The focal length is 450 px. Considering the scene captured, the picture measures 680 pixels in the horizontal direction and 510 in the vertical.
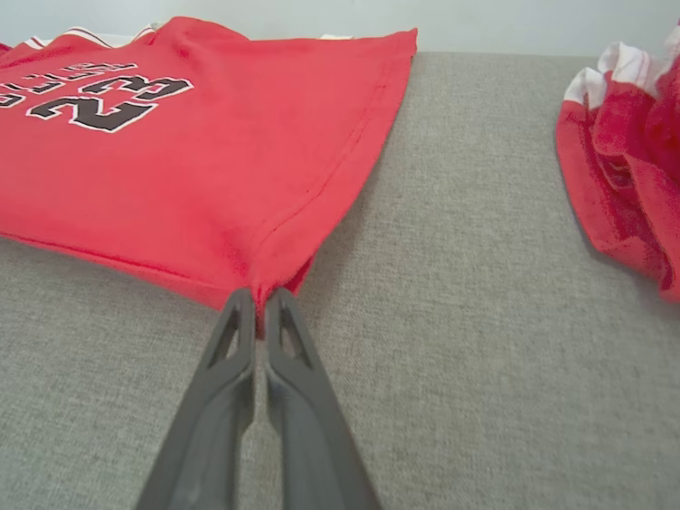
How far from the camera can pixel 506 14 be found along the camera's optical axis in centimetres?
44.2

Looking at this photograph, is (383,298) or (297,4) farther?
(297,4)

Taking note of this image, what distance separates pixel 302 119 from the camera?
226 millimetres

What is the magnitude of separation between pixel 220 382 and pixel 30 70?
0.32m

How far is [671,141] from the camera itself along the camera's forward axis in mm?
186

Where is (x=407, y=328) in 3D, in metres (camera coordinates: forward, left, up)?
(0.154, -0.022, -0.025)

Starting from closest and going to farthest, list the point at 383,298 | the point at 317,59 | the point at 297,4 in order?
the point at 383,298
the point at 317,59
the point at 297,4

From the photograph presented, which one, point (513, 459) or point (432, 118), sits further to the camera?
point (432, 118)

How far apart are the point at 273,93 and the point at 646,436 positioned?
219mm

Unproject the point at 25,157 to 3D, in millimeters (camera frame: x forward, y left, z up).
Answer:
(188, 146, 46)

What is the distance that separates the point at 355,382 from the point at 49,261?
0.447ft

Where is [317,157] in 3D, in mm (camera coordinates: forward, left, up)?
(200, 10, 43)

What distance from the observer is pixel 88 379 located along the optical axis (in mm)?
142

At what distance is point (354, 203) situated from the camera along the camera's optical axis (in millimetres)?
194

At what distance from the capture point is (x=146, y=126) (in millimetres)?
219

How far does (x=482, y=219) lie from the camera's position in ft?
0.62

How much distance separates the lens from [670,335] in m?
0.15

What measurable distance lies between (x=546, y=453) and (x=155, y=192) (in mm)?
160

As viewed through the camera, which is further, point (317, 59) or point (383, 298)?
point (317, 59)

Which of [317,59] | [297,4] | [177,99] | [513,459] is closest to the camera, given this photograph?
[513,459]

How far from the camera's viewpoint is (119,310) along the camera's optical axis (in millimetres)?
158

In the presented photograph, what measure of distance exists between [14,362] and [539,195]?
21.6 cm

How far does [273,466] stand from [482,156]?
0.539 feet
